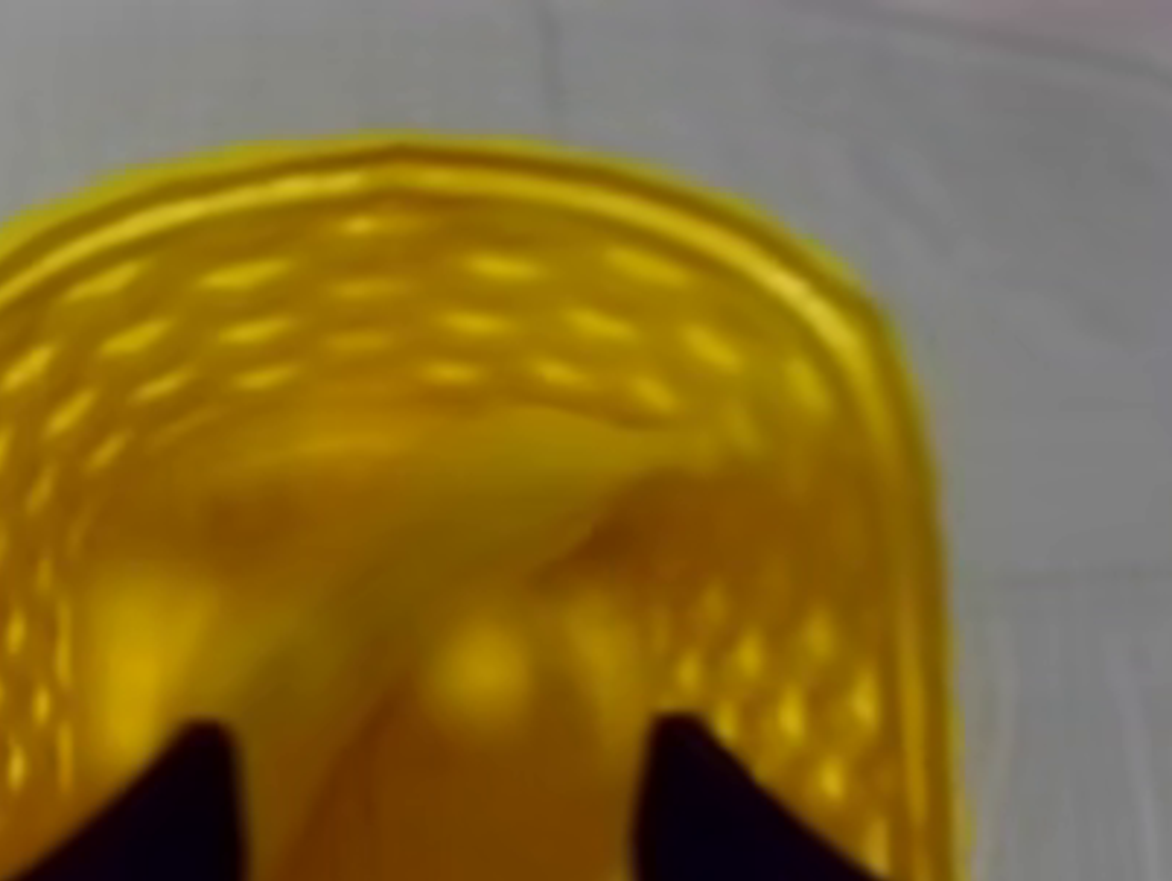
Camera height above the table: 0.271 m.
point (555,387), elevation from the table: 0.033 m.
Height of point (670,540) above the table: 0.028 m.
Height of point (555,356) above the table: 0.044 m.
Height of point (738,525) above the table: 0.050 m.
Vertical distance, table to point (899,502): 0.095 m.
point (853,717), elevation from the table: 0.075 m.
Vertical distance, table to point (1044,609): 0.000 m.
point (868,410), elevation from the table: 0.094 m.
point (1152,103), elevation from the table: 0.000 m.
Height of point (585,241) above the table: 0.084 m.
